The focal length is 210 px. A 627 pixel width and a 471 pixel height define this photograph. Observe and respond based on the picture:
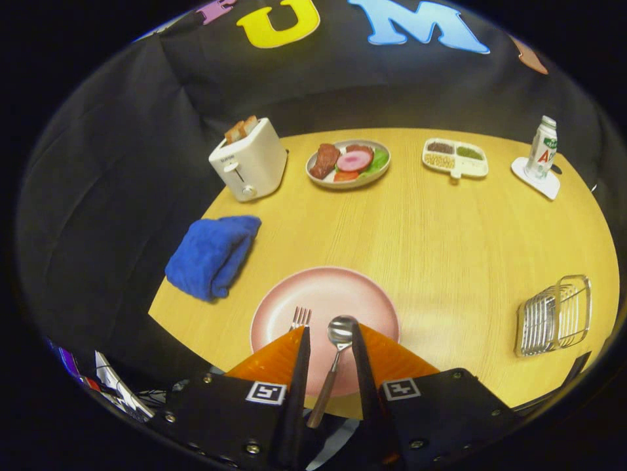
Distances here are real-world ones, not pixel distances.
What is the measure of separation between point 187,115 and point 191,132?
7.5 centimetres

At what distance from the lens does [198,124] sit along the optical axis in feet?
1.82

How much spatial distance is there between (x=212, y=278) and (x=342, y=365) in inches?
9.40

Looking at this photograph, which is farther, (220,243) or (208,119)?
(208,119)

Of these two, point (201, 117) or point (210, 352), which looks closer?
point (210, 352)

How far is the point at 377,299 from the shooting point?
24.5cm

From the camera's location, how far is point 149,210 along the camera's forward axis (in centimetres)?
64.0

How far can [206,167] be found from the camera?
0.69 m

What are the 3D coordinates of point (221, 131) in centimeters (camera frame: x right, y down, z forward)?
(-32.6, -41.5, 61.9)

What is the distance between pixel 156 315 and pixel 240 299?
0.32m

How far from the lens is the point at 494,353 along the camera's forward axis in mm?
147

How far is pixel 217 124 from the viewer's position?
58.9 centimetres

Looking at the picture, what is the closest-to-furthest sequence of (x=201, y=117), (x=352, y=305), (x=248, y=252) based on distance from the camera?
(x=352, y=305)
(x=248, y=252)
(x=201, y=117)

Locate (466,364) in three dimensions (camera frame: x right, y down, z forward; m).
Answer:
(0.176, 0.173, 0.157)

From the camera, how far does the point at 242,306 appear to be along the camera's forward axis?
12.31 inches

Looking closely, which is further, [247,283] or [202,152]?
[202,152]

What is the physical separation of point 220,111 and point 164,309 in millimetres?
694

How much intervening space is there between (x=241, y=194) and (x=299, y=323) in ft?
1.08

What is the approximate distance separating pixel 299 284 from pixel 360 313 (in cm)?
9.6

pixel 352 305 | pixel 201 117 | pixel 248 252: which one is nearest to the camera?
pixel 352 305

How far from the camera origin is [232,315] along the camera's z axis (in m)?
0.31

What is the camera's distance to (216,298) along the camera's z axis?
0.34m

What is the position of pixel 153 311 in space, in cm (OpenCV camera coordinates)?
(-42.7, 22.0, 41.2)
